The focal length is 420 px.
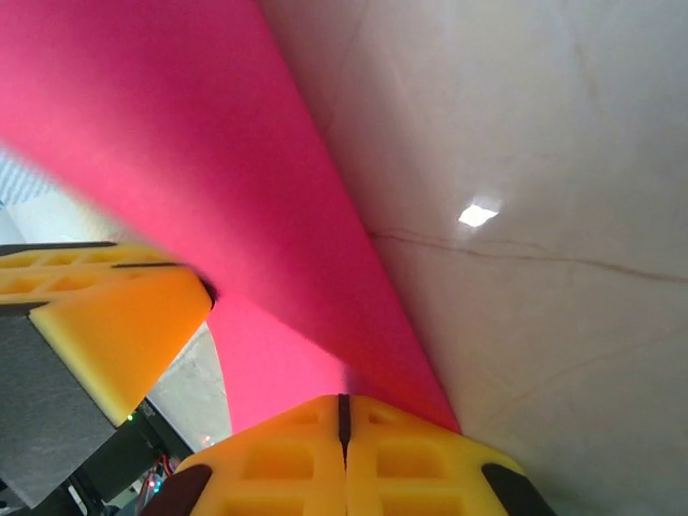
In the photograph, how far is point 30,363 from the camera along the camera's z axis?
0.094 metres

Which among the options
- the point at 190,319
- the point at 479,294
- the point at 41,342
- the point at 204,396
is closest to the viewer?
the point at 479,294

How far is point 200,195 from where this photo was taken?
0.065 m

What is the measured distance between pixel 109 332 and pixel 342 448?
0.065 m

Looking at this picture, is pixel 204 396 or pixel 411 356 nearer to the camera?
pixel 411 356

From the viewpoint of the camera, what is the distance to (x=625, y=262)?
4.0cm

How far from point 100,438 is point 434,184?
0.103 metres

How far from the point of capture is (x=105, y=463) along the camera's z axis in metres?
0.351

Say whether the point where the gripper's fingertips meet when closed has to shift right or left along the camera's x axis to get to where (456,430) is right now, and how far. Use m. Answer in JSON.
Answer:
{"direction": "right", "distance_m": 0.018}

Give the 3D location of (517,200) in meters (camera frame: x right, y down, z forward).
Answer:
(0.019, -0.006, 0.045)

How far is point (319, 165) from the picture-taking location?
2.44 inches

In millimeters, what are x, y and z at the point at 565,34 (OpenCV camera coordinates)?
(19, -19, 35)

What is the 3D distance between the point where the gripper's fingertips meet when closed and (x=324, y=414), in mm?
15

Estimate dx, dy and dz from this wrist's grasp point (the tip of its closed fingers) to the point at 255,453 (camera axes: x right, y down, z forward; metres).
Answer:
(-0.015, -0.004, -0.025)

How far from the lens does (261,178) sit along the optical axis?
6.2 centimetres

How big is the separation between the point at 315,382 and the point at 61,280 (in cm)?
7.1

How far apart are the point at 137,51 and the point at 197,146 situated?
15 millimetres

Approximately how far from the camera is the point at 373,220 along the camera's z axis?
6.2 cm

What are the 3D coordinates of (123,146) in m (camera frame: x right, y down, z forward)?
(-0.033, -0.017, 0.064)

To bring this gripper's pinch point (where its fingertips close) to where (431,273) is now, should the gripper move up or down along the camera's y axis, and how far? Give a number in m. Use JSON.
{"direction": "up", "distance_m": 0.033}

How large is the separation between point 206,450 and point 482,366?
0.045m

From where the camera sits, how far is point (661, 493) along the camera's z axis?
0.049 meters

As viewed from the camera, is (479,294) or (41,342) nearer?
(479,294)

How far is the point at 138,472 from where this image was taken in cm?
36.3

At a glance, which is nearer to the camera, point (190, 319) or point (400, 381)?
point (400, 381)

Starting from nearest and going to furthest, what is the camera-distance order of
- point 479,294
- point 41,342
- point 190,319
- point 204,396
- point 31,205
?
point 479,294
point 41,342
point 190,319
point 204,396
point 31,205
